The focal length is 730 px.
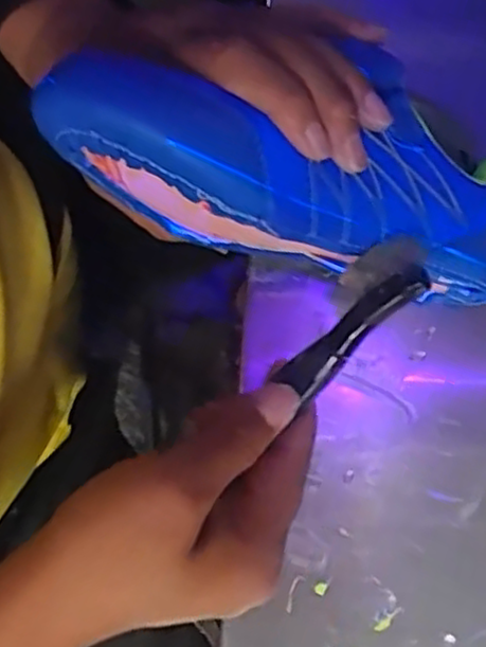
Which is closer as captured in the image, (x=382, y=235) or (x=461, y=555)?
(x=382, y=235)

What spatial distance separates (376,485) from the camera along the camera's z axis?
378mm

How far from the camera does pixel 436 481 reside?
1.234 ft

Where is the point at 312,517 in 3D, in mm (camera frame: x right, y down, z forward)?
(36, 95, 379)

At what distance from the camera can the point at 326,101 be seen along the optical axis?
0.863 feet

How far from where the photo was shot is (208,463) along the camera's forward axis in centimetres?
28.7

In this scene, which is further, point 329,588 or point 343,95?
point 329,588

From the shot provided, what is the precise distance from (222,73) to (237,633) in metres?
0.27

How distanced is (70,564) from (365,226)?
0.17m

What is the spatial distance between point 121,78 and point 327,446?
8.48 inches

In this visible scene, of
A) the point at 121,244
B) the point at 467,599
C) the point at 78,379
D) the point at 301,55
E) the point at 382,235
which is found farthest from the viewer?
the point at 121,244

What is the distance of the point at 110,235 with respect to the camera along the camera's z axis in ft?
1.66

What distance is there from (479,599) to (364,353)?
129mm

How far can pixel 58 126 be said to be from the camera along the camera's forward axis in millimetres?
255

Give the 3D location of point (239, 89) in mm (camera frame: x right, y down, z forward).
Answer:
(-1, -85, 258)

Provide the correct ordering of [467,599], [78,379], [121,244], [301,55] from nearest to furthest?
[301,55] < [467,599] < [78,379] < [121,244]

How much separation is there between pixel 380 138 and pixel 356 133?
0.02m

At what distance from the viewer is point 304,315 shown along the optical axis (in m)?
0.40

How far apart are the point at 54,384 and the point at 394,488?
194 millimetres

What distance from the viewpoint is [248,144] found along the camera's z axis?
25.3cm

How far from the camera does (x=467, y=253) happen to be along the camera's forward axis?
0.32 m

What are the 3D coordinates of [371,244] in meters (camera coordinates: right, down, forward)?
(0.054, -0.034, 0.304)

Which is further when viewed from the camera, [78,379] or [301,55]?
[78,379]
